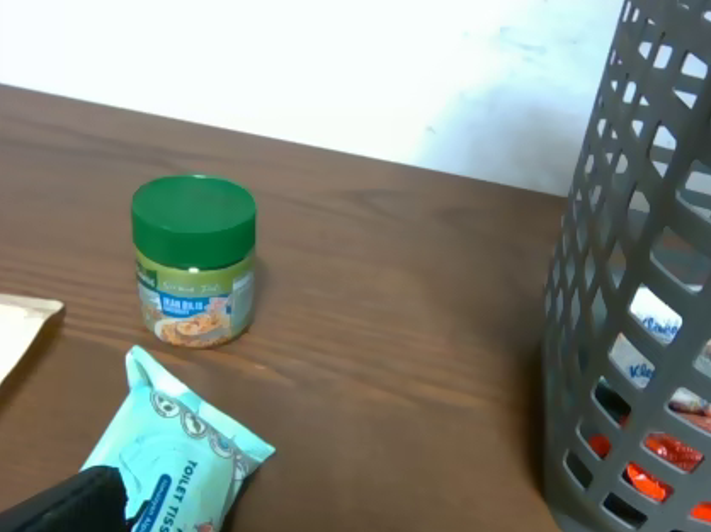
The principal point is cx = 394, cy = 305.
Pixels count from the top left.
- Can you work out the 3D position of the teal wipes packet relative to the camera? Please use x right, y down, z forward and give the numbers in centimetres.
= (-8.6, 6.1, 22.4)
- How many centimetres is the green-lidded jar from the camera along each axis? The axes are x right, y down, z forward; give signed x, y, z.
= (-10.9, -5.1, 29.7)
